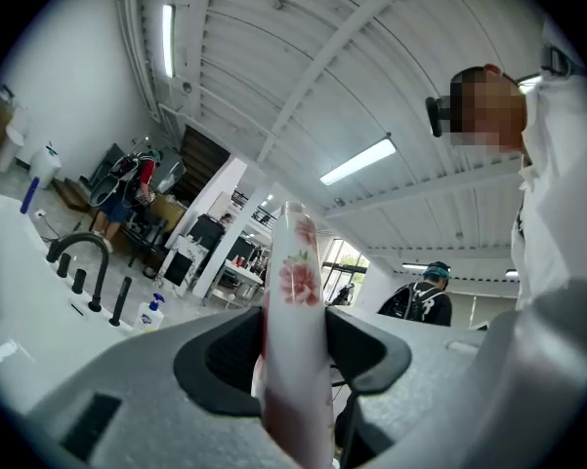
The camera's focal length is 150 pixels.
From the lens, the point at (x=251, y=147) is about 268.6 centimetres away.
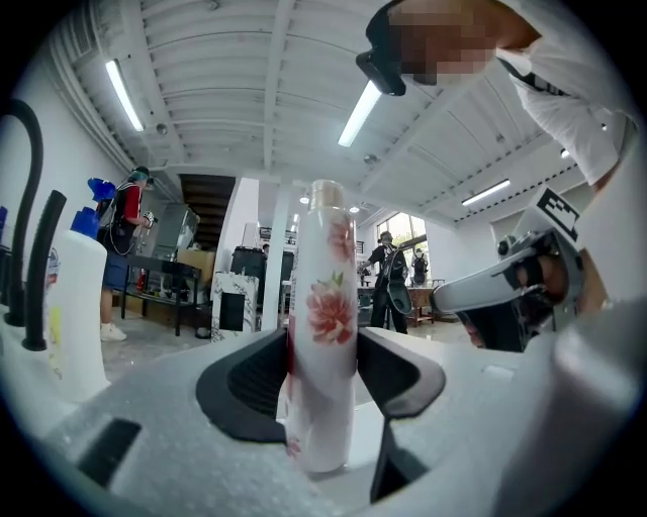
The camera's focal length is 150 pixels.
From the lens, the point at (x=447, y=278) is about 420.3 centimetres away.
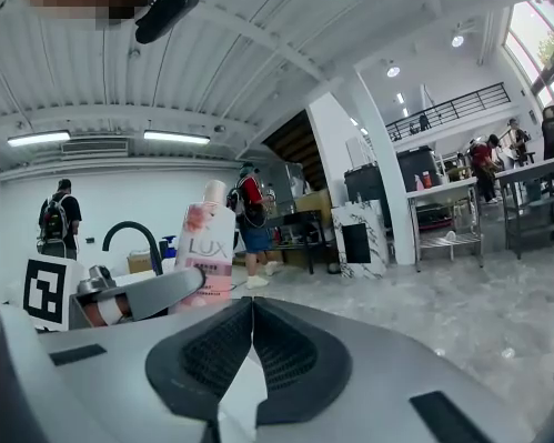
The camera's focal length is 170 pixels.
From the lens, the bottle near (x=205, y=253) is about 16.7 centimetres away.
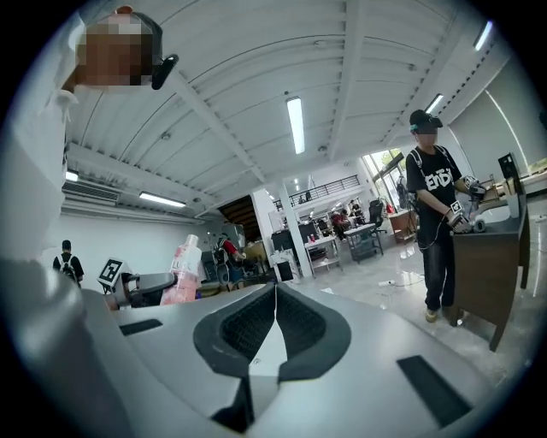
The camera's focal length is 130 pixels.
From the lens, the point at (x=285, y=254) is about 277.3 centimetres away.
